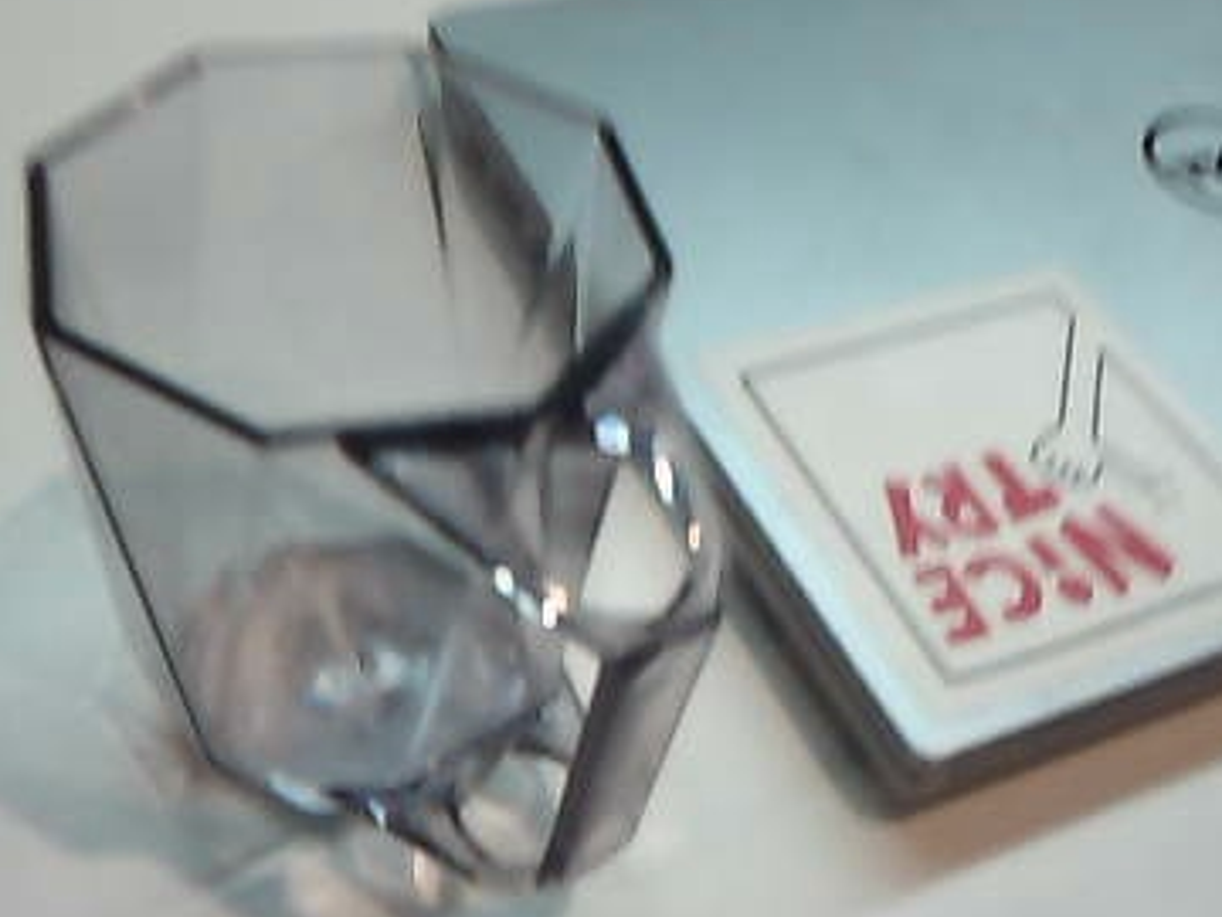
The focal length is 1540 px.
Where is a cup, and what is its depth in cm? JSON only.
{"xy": [354, 283], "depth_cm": 23.4}
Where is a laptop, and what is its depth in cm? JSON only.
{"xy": [1176, 280], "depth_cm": 33.5}
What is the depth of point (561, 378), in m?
0.179
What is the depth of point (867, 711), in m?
0.255
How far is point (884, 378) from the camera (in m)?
0.304
